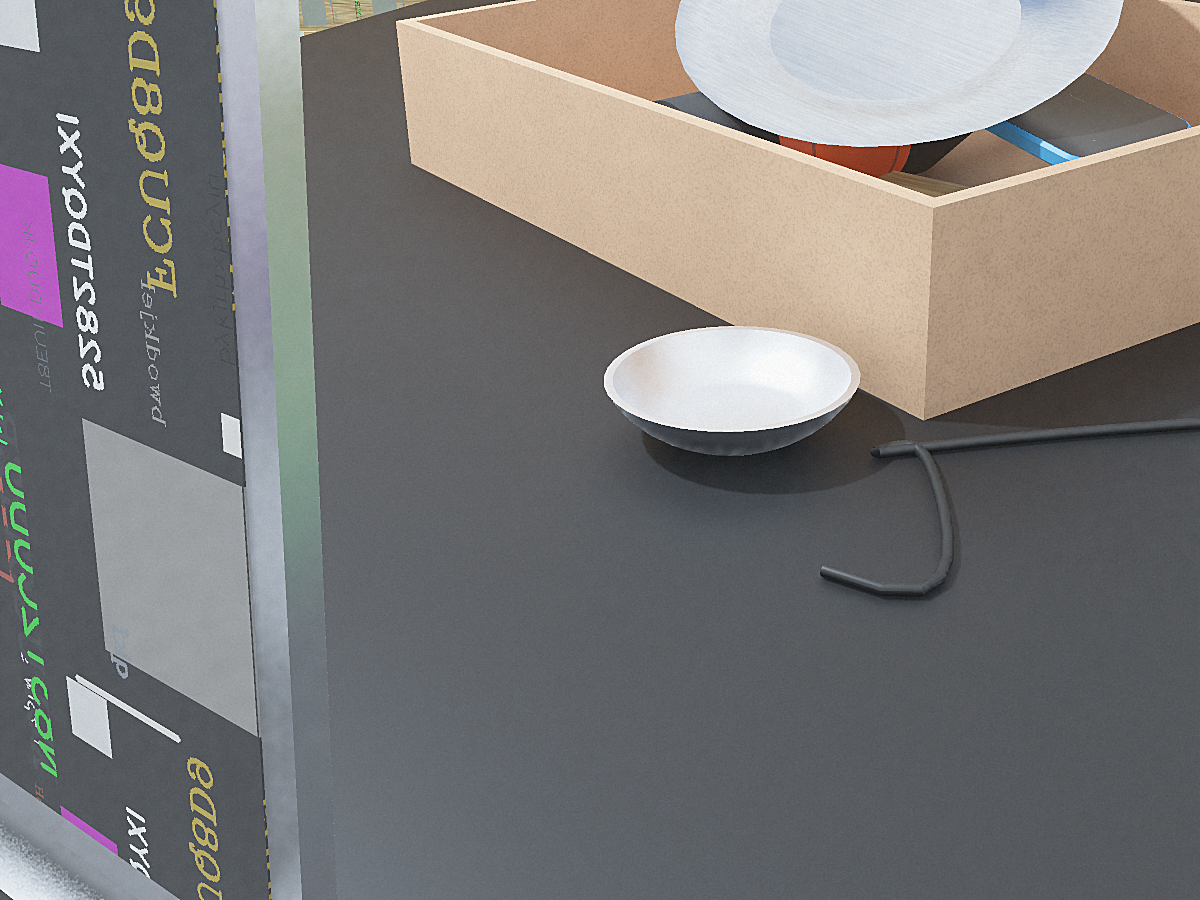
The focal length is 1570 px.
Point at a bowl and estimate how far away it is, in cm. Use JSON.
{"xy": [732, 387], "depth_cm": 55.2}
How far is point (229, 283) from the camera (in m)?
0.25
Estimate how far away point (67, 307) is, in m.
0.28
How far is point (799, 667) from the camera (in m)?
0.41
